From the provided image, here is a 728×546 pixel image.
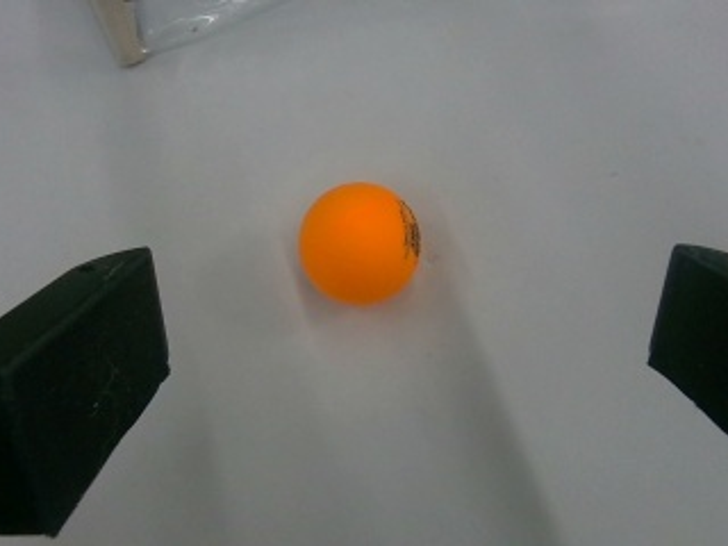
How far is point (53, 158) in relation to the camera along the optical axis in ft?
0.664

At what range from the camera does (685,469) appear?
0.157 metres

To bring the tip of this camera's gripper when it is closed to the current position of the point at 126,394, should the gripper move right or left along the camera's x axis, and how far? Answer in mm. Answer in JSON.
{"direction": "left", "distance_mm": 47}

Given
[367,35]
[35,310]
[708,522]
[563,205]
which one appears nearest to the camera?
[35,310]

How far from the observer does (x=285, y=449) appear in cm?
16.3

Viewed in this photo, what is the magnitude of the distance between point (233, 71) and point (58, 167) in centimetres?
8.2

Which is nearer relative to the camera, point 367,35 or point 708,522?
point 708,522

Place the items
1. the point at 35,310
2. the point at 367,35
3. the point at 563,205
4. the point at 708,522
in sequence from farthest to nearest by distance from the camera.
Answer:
the point at 367,35 → the point at 563,205 → the point at 708,522 → the point at 35,310

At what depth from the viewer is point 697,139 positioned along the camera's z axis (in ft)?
0.638

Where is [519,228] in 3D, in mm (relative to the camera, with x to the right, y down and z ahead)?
(59, -17, 185)

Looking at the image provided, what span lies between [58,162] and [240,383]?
120 millimetres

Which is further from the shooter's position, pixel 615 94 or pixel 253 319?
pixel 615 94

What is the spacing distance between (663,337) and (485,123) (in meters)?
0.136

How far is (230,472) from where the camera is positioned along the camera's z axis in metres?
0.162

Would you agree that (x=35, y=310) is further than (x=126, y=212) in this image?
No

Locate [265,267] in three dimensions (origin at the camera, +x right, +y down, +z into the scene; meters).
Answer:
(-0.036, -0.002, 0.184)

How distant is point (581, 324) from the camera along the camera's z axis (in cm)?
17.3

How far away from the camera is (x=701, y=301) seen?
7.6 centimetres

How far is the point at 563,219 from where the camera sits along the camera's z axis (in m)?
0.186

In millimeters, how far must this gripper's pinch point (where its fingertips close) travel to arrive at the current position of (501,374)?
73

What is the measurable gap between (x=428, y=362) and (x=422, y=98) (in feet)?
0.359

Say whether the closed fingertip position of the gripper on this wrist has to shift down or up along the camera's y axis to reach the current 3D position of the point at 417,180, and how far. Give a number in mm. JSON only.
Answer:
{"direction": "up", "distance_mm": 42}

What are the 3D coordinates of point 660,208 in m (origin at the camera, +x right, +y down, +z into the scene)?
(0.113, -0.025, 0.186)

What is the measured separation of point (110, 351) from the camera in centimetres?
7.3

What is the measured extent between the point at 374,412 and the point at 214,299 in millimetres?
70

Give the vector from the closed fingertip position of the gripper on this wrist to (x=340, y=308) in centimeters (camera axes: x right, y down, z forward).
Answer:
(-1.9, 0.6, 6.6)

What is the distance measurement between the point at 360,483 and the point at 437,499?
0.082 ft
